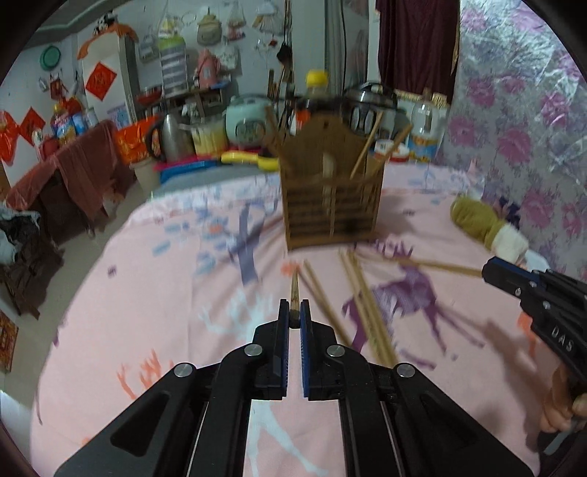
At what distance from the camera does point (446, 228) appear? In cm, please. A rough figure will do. 38 centimeters
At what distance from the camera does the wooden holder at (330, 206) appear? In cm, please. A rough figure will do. 31 centimeters
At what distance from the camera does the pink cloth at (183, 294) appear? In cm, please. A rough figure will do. 28 centimeters
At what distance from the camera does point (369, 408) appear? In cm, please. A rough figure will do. 5 centimeters
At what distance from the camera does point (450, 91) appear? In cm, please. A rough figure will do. 46 centimeters
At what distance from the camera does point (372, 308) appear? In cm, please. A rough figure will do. 25 centimeters
